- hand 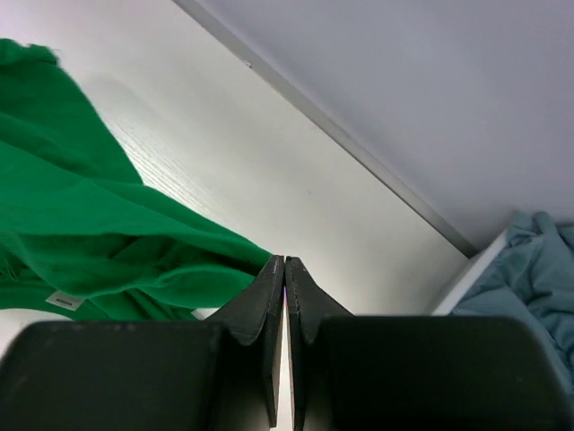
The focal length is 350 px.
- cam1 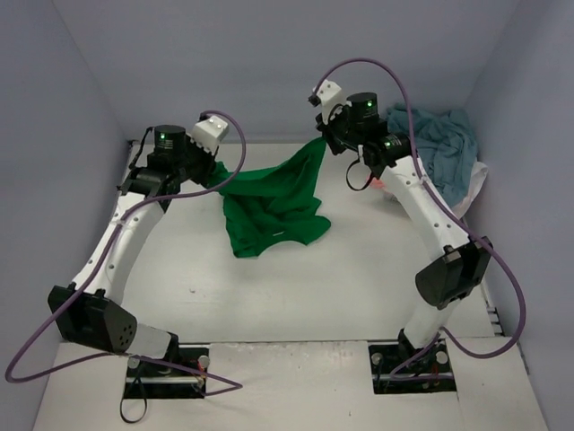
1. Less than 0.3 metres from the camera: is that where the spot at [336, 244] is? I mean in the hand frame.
no
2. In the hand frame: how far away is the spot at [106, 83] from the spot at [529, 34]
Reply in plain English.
Going straight from the spot at [529, 34] to the spot at [106, 83] covers 0.483 metres.
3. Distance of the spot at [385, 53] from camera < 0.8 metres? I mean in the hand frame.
yes
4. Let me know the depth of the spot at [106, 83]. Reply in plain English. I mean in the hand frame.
The distance between the lens and the spot at [106, 83] is 0.467 metres.
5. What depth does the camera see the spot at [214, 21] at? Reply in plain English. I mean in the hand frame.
The camera depth at the spot at [214, 21] is 0.543 metres.
